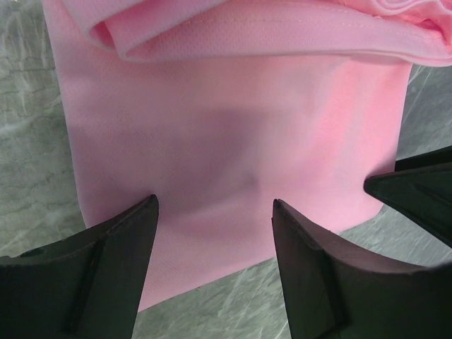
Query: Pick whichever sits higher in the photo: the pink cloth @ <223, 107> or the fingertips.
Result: the pink cloth @ <223, 107>
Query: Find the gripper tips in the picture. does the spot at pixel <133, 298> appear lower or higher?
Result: lower
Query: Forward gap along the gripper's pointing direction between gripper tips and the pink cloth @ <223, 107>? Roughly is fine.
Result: 4 cm
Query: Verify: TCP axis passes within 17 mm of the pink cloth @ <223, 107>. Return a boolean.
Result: false
